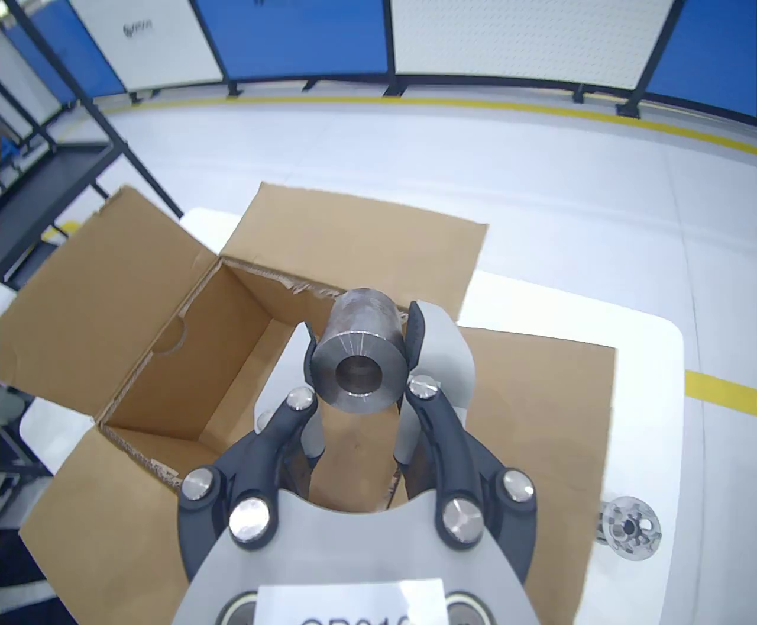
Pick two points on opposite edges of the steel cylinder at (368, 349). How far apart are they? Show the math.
Actual span ≈ 3.3 cm
Endpoints: (312, 358), (403, 345)
Span in pixels = √((403 - 312)² + (358 - 345)²) = 92 px
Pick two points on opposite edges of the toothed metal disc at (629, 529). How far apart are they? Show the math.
Actual span ≈ 5.6 cm
Endpoints: (626, 559), (634, 498)
Span in pixels = √((634 - 626)² + (559 - 498)²) = 62 px
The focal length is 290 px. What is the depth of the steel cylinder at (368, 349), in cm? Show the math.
Depth = focal length × actual span / span in pixels = 290 × 3.3 / 92 = 10.4 cm
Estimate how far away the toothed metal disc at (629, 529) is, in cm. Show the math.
Depth = focal length × actual span / span in pixels = 290 × 5.6 / 62 = 26.2 cm
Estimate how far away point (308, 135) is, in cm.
193.2
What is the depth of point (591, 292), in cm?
109.9
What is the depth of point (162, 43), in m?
2.157
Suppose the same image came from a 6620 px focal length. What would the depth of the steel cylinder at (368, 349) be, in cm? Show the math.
Depth = focal length × actual span / span in pixels = 6620 × 3.3 / 92 = 237.5 cm
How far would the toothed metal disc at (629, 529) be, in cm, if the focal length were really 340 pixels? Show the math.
Depth = focal length × actual span / span in pixels = 340 × 5.6 / 62 = 30.7 cm
